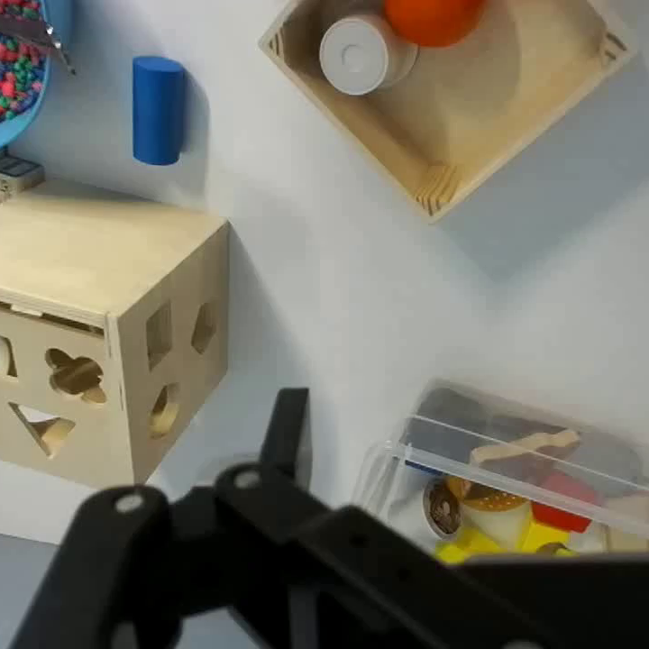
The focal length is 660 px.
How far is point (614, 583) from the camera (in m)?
0.091
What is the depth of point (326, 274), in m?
0.474
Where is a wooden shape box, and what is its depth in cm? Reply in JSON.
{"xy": [77, 280], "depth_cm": 37.6}
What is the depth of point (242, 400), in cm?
56.4
